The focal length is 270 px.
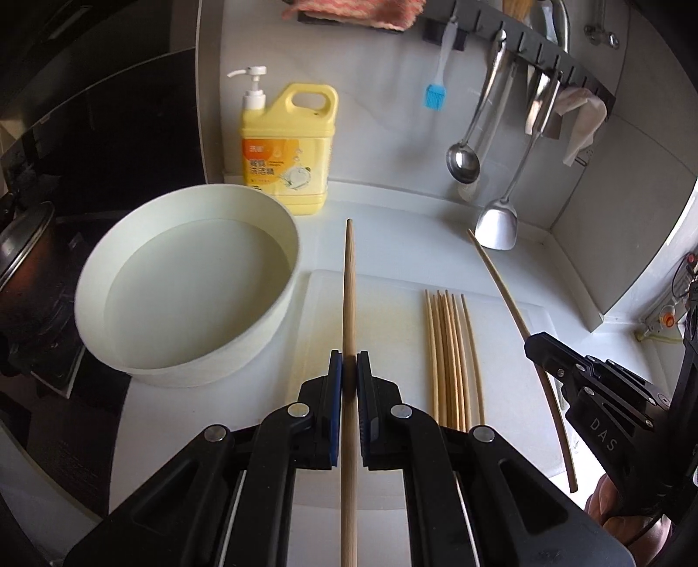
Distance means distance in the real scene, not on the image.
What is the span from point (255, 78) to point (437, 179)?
14.39 inches

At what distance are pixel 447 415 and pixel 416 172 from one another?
0.409m

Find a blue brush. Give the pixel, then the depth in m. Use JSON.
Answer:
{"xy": [435, 98], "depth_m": 0.293}

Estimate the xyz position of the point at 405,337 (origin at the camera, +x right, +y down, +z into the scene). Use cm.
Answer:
(6.5, 5.3, 30.0)

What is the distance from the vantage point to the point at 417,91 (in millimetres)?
335

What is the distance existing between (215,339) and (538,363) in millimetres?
286

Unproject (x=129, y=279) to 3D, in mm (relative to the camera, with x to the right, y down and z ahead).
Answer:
(-300, -17, 273)

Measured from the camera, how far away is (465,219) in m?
0.506

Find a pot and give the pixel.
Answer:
(26, 249)

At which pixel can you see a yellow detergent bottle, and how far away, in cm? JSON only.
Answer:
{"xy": [288, 148], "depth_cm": 33.6}

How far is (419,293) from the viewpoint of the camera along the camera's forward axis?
34.6 cm

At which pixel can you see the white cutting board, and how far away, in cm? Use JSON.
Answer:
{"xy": [392, 342], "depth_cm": 29.4}

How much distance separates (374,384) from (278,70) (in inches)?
18.02

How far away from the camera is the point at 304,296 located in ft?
1.075

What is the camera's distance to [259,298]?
29.2cm

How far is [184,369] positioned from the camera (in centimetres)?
17.1

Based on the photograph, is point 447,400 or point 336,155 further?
point 336,155

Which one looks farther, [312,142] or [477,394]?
[312,142]

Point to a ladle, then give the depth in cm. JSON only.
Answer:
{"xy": [463, 162], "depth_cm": 36.3}

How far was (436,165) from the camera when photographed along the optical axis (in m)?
0.439

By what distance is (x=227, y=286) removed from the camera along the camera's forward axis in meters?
0.295

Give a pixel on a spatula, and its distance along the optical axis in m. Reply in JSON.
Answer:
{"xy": [497, 223], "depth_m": 0.427}

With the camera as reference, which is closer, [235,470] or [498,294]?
[235,470]
